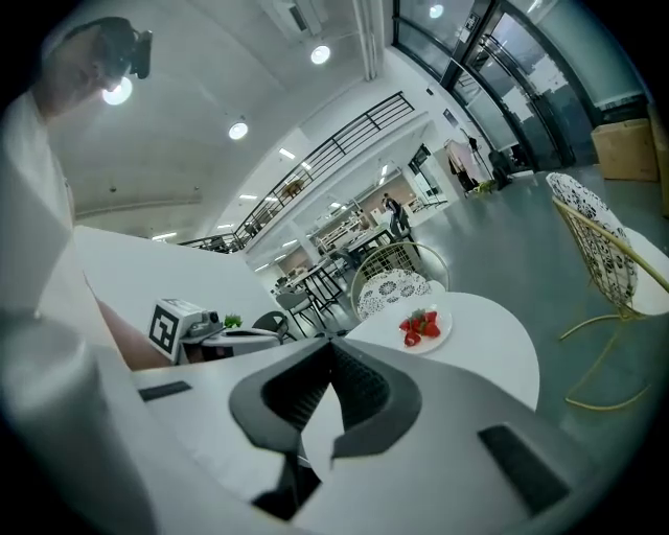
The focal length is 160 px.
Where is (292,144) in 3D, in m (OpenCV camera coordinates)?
(-1.348, -3.899, 4.347)

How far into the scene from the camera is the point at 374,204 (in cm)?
536.0

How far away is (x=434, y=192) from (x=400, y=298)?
226.04 inches

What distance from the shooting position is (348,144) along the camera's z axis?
3.98 m

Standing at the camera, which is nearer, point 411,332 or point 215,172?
point 411,332

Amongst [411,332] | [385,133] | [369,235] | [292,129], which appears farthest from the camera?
[292,129]

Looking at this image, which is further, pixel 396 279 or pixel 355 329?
pixel 396 279

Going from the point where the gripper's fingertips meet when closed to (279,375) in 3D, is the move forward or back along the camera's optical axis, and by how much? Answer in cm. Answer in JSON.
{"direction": "back", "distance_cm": 5.1}

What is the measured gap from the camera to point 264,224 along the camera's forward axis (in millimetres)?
5416

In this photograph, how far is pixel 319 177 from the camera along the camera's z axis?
430.3 cm

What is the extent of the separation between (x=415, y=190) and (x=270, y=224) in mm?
5288

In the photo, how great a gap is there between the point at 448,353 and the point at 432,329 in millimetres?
63

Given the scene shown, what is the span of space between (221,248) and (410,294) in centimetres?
662.9

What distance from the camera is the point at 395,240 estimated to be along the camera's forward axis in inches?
77.33

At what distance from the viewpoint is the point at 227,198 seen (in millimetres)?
4935

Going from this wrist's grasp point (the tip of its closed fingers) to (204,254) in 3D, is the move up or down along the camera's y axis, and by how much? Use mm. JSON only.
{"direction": "up", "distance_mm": 267}

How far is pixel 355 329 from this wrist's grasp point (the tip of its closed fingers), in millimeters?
454

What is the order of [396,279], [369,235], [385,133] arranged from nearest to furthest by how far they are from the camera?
[396,279] → [369,235] → [385,133]

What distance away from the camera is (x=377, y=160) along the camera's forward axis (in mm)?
4269

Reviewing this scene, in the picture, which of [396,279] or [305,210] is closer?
[396,279]

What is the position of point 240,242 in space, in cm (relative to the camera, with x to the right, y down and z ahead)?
(-375.2, -85.5, 584.2)

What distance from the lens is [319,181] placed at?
4.33m

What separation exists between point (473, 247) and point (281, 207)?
521.9 cm

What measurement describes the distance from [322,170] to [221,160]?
326.3 centimetres

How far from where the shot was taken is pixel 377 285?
3.107 feet

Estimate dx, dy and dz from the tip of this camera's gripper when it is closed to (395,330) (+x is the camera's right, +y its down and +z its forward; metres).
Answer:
(0.174, 0.126, 0.282)

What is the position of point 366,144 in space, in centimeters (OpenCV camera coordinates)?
(91.8, -333.6, 374.7)
